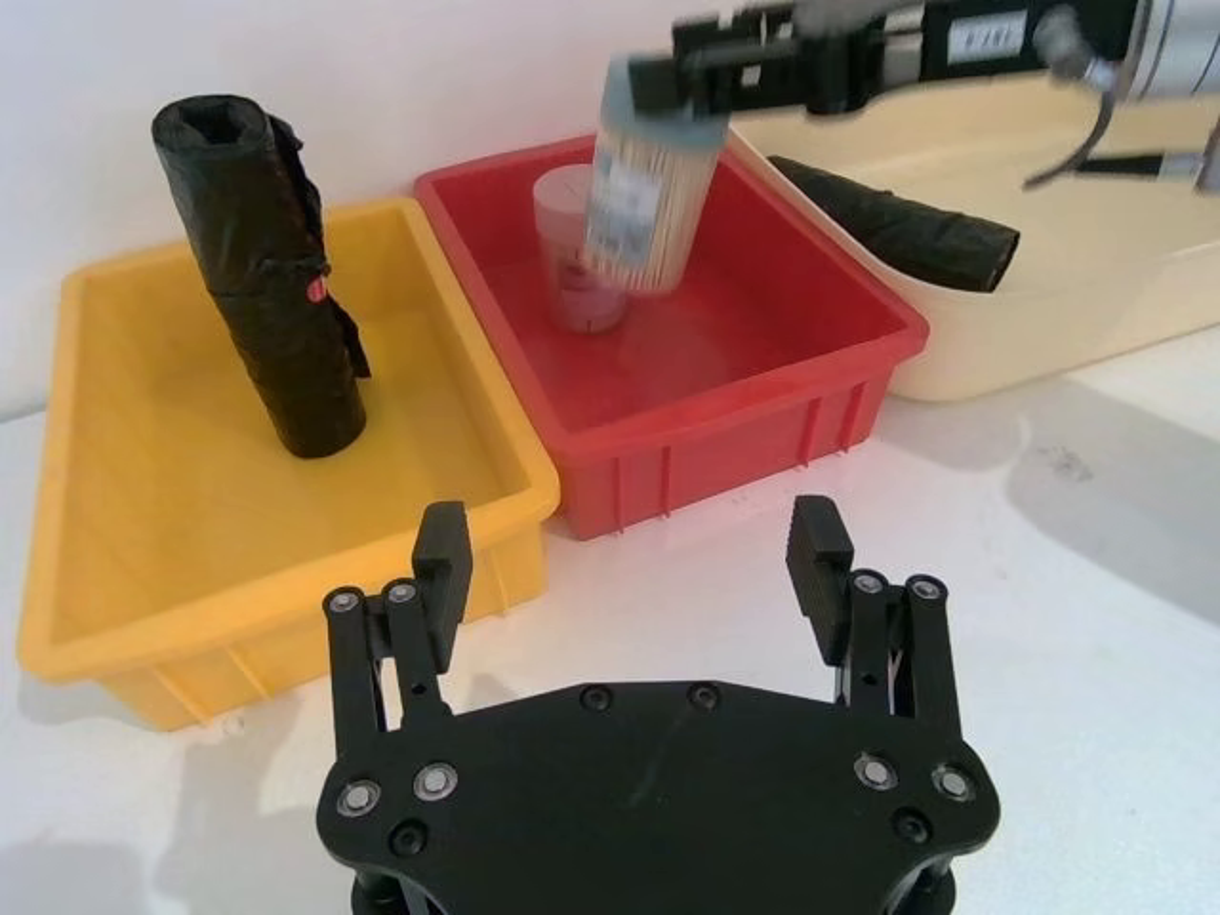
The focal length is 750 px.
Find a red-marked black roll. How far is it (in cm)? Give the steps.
Position in the image: (267, 288)
Edges: (210, 95), (334, 452)
Size in the image = √((334 - 210)² + (452 - 95)²) = 378 px
Real size ≈ 16.7 cm
Distance from the camera = focal length × real size / size in the image = 750 × 16.7 / 378 = 33.1 cm
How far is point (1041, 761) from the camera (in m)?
0.272
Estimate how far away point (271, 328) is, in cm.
32.1
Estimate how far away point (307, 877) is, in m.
0.241
